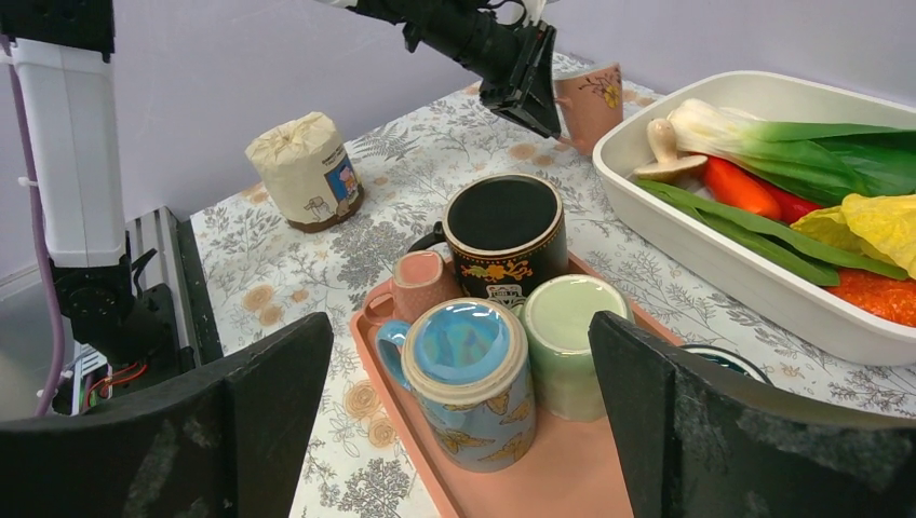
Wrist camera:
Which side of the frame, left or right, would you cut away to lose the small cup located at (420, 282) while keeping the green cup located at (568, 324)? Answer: Left
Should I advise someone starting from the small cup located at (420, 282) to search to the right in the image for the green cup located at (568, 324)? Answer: Yes
